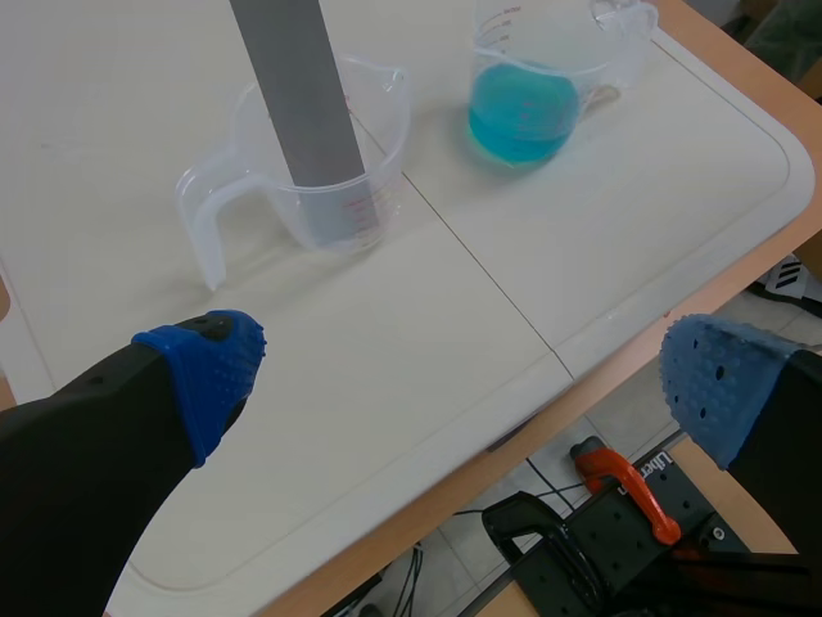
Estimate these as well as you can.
Input: Suppose a leash fixed at the camera lets a toy go as far as the orange handle at most. Could the toy get to the blue solution?
Options: yes | no
Output: yes
Input: If a waterline drawn on the image rose steadily from its bottom edge, which of the orange handle or the blue solution would it reach first?
Options: the blue solution | the orange handle
Output: the orange handle
Input: Moving straight from the camera at a steady speed, which of the blue solution or the orange handle would be reached sooner?
Options: the blue solution | the orange handle
Output: the blue solution
